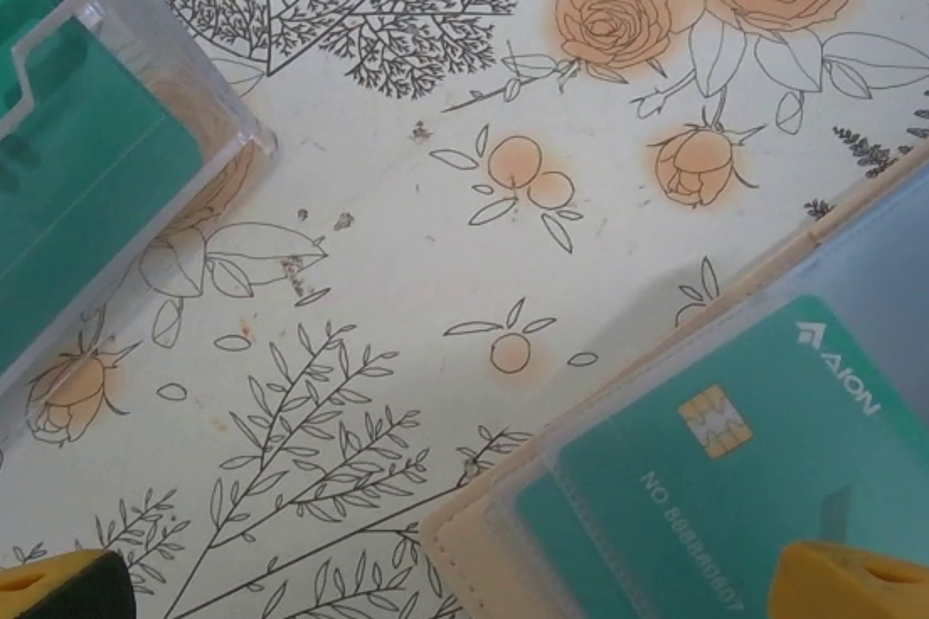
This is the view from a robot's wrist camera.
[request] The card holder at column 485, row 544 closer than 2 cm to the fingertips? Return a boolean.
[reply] False
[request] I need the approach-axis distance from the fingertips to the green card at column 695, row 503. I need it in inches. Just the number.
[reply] 1.0
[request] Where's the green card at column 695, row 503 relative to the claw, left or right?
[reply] right
